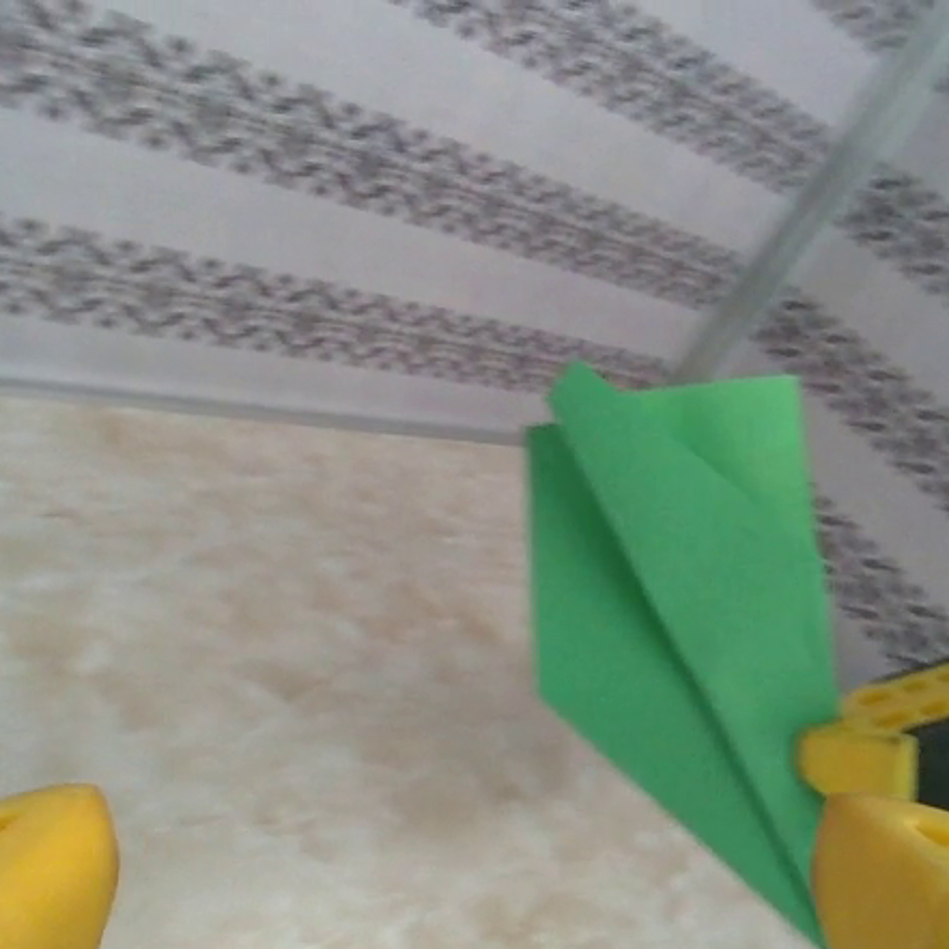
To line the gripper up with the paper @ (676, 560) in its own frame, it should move 7 cm right and 5 cm down.
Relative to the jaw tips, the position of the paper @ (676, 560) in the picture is higher.
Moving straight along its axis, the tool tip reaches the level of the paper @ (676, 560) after 16 cm.
